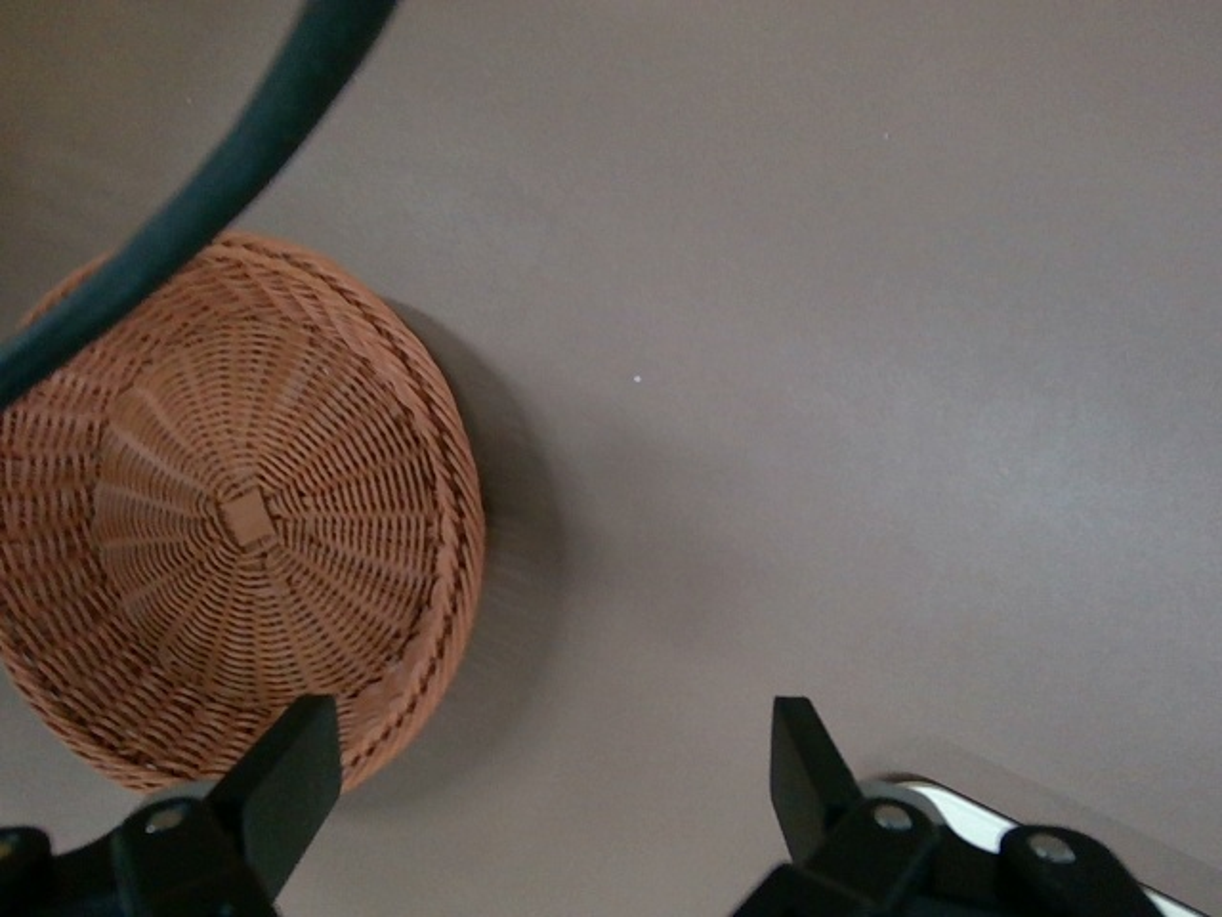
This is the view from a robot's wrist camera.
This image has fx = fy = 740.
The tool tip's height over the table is 22.1cm.
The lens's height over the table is 37.7cm.
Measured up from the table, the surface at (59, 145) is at 0.0cm.
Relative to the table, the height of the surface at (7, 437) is 4.7cm.
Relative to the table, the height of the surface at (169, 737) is 3.4cm.
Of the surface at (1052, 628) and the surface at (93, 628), the surface at (1052, 628) is lower.
